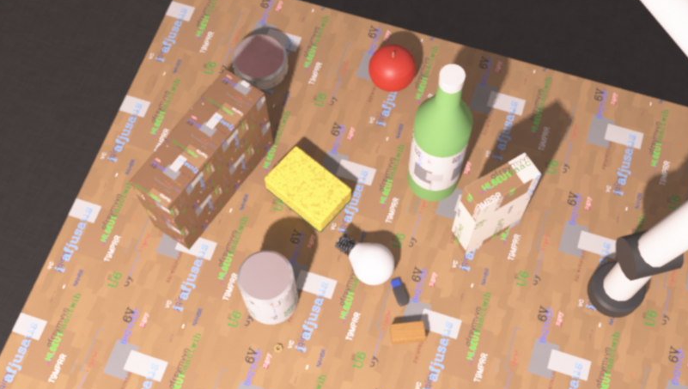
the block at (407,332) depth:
1.2 meters
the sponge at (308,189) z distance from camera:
1.3 meters
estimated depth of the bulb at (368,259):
1.3 meters
